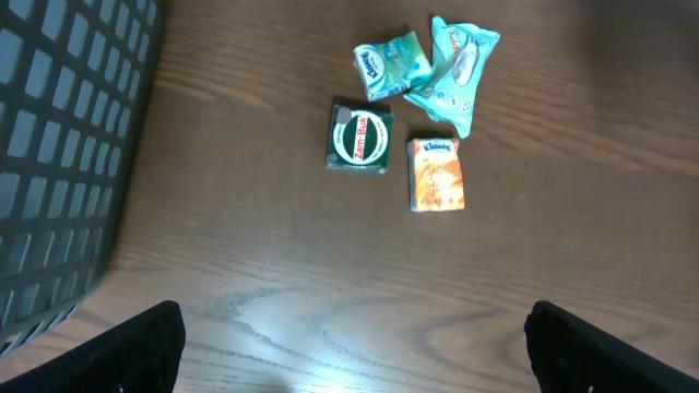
From the camera, how far is the point at [303, 301]? (in centimeters) Number only. 36.9
Give the depth of the point at [504, 309] relative to the camera. (in centimeters) Number only. 38.7
Now find how far the point at [405, 198] is from the point at [431, 317]. (in centimeters) Number only. 13.1
Next, the distance between the point at [445, 23] and the point at [661, 72]. (in centimeters) Number only. 27.4
Along the viewing direction, how far away is the point at [405, 198]? (in centimeters) Number only. 38.6
Distance from the point at [223, 32] to the point at [504, 309]? (in centimeters) Number only. 42.9
Depth of the point at [431, 317] from the viewer? (in centimeters) Number only. 38.0
Estimate the camera's range to the point at [223, 32]. (in centimeters) Number only. 38.0
